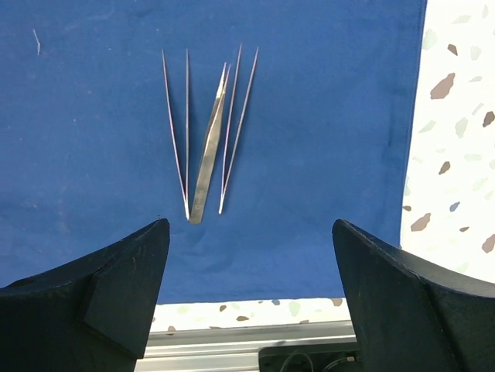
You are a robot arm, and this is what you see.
Question: Sideways move to line up with the cloth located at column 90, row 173, please. No need to be exact.
Answer: Probably 13 cm to the left.

Question: Can you tell me the distance from the gripper's fingers to the thin silver instrument located at column 246, row 98? No need to be exact.
Answer: Close to 11 cm.

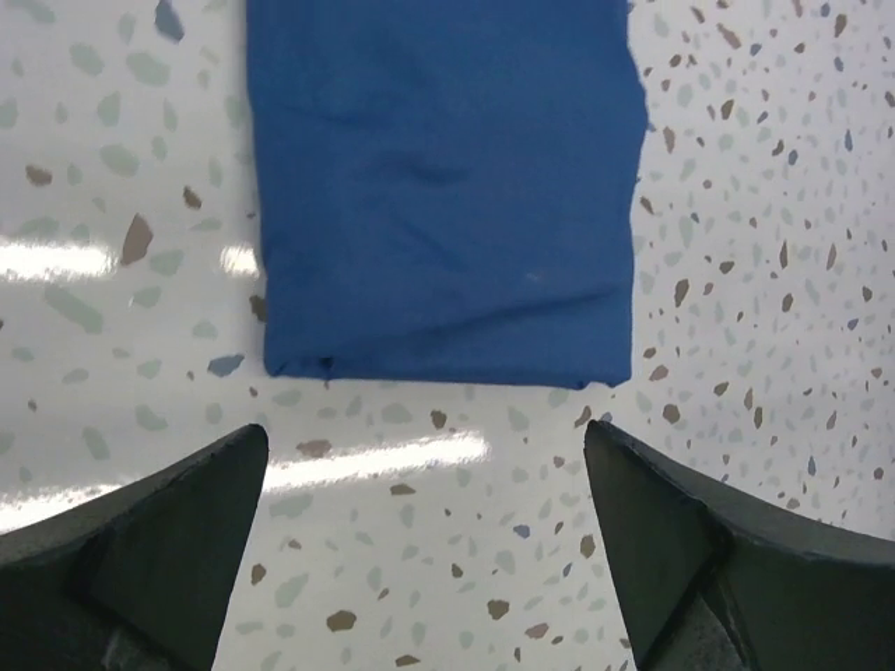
Question: Can you tell me the distance from the gripper's fingers to the blue cloth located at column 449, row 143? No need to be exact.
Answer: Close to 19 cm.

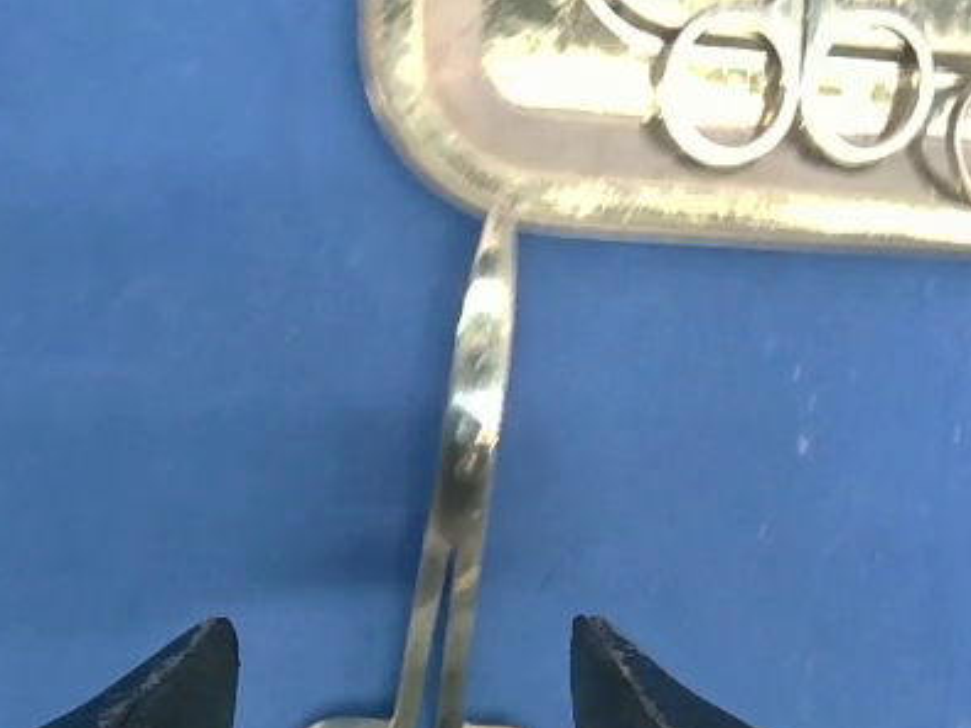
Question: Can you tell me the distance from the gripper's fingers to the blue cloth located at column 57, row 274? No need to be exact.
Answer: Close to 10 cm.

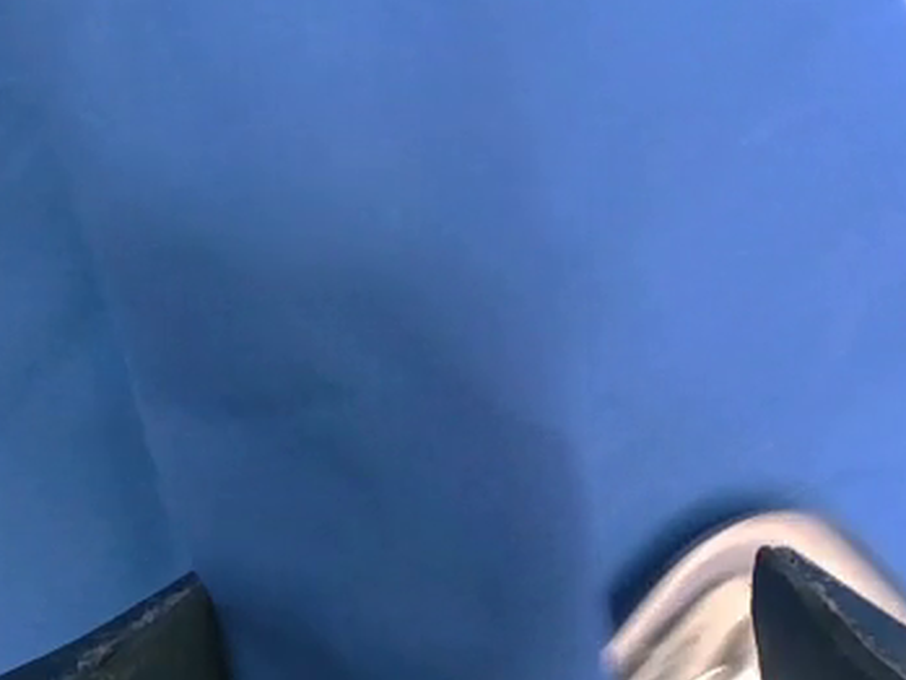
Question: Can you tell me the distance from the gripper's fingers to the blue cloth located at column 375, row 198? No need to be exact.
Answer: Close to 8 cm.

